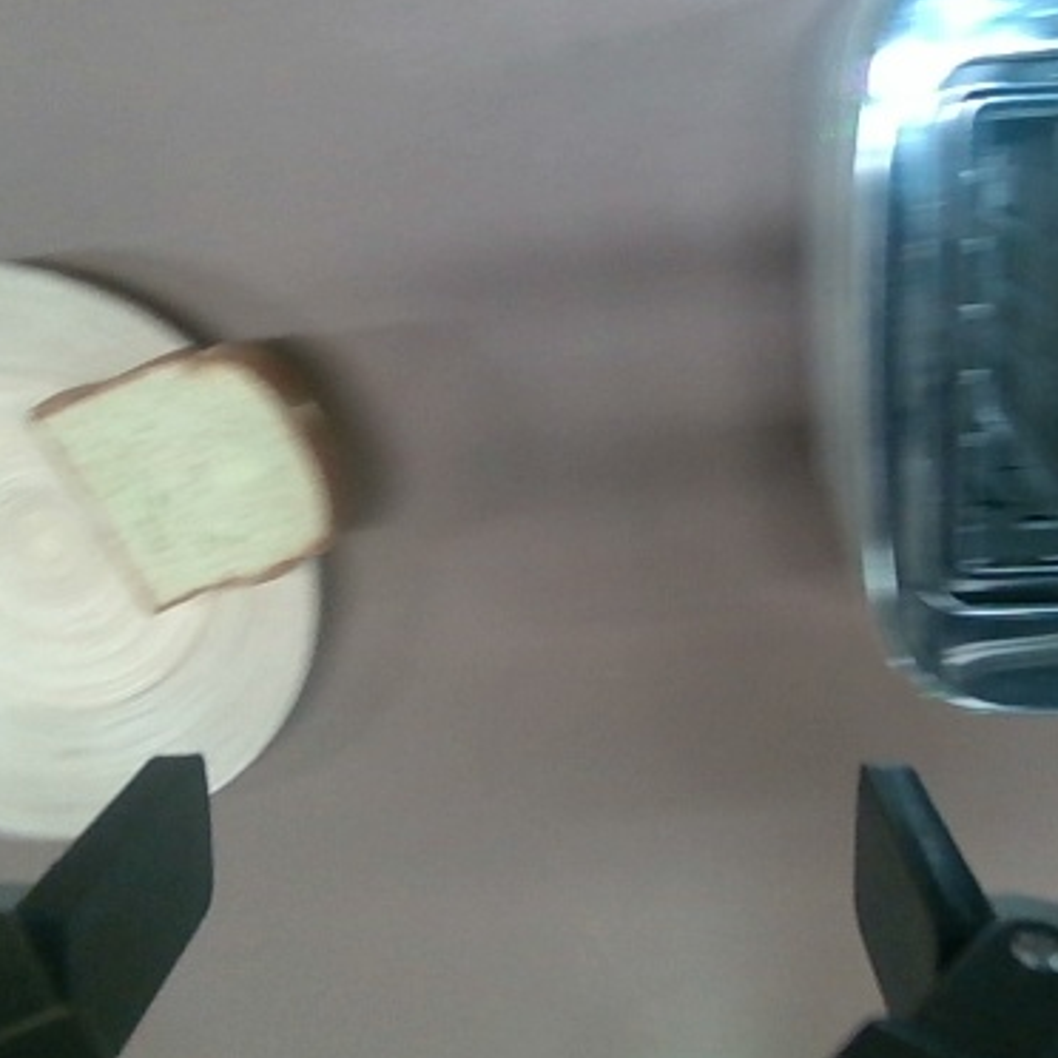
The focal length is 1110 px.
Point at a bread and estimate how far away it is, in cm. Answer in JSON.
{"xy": [194, 453], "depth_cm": 49.4}
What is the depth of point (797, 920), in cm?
59.6
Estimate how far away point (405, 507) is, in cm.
55.2
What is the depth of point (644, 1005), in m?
0.619
